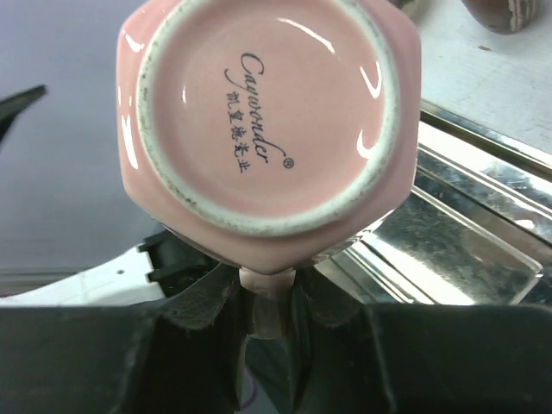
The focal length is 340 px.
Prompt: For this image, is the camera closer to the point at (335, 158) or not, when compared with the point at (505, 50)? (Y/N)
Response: Y

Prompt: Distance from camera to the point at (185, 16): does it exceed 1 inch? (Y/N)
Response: Y

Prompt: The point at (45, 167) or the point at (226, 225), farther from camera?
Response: The point at (45, 167)

